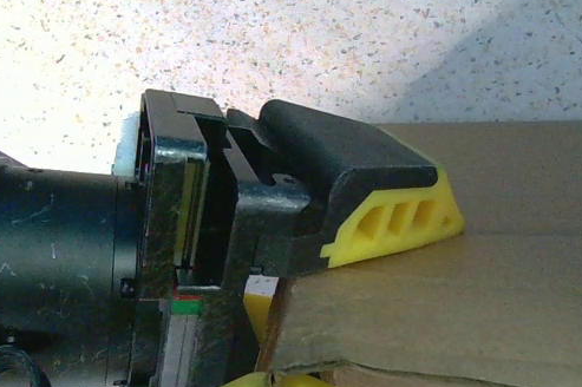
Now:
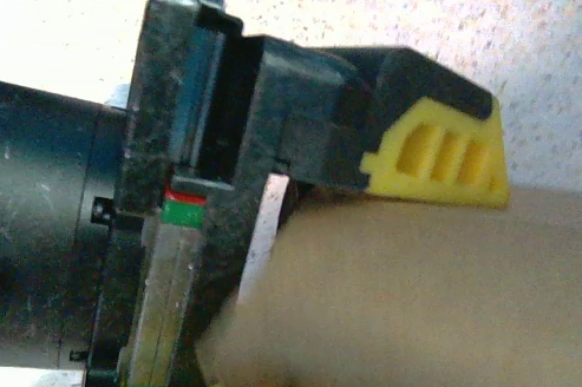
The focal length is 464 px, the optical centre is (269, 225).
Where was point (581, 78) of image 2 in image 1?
[558, 35]
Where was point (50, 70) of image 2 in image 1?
[28, 26]
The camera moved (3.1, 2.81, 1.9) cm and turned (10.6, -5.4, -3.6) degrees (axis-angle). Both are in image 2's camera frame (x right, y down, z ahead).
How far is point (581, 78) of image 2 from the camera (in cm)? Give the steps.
Match in image 1: (558, 35)
Lens distortion: small
Without the rotation = (558, 35) rotated by (-10.6, 5.4, 3.6) degrees = (614, 140)
Shift in y = 140 - 78 = 62 px
Pixels from centre = 140 - 225 = -85 px
Depth = (focal length * move down - pixels from centre * move ahead) / shift = (464 * 2.81 - (-85) * 1.9) / 62 = (1303.84 - (-161.5)) / 62 = 1465.34 / 62 = 23.6 cm
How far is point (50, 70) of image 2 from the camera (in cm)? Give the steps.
Match in image 1: (28, 26)
Lens distortion: small
Without the rotation = (28, 26) rotated by (-10.6, 5.4, 3.6) degrees = (102, 115)
Shift in x = 102 - 50 = 52 px
Pixels from centre = 102 - 269 = -167 px
Depth = (focal length * move right - pixels from centre * move ahead) / shift = (464 * 3.1 - (-167) * 1.9) / 52 = (1438.4 - (-317.3)) / 52 = 1755.7 / 52 = 33.8 cm
